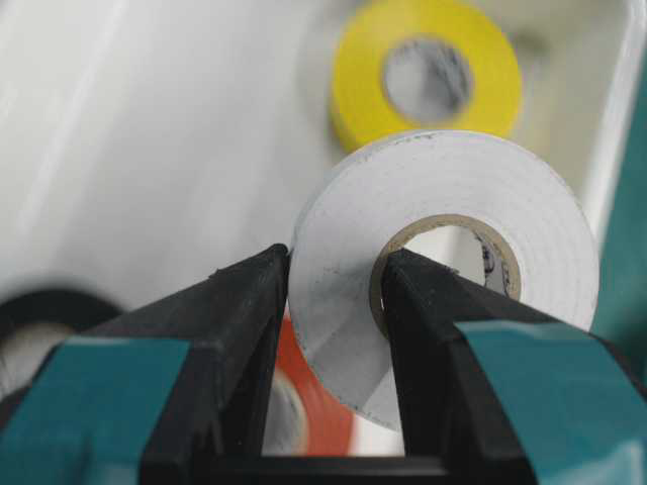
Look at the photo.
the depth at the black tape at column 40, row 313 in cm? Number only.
22.6
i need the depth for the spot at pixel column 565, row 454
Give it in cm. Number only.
6.3
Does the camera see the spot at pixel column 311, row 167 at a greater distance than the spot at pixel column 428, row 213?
yes
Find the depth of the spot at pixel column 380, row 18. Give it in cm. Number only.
25.7
